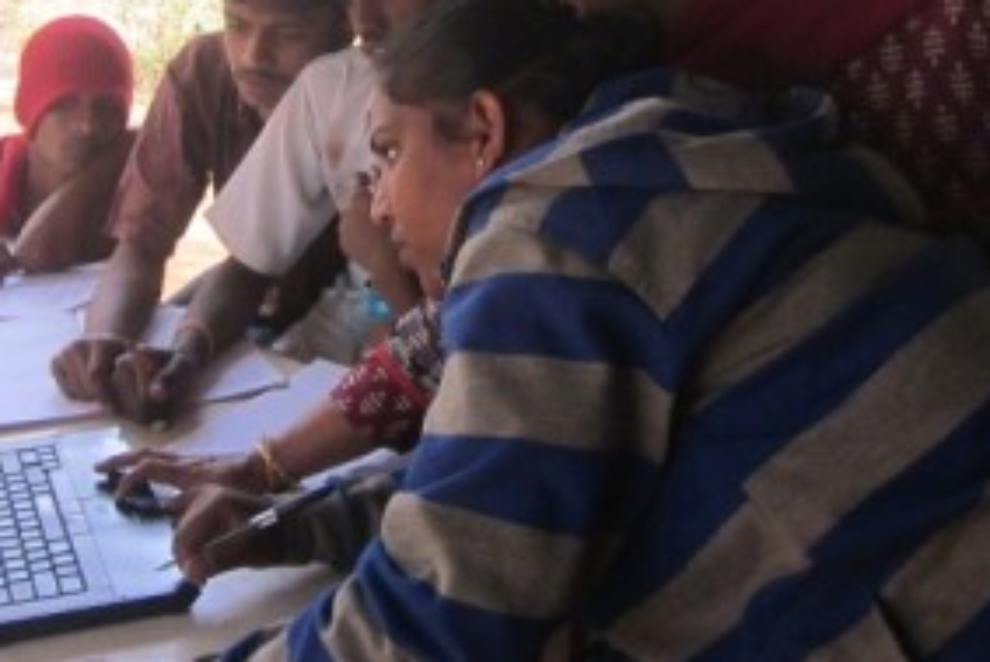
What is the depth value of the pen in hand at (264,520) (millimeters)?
1508mm
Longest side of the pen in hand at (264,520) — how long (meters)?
0.133m
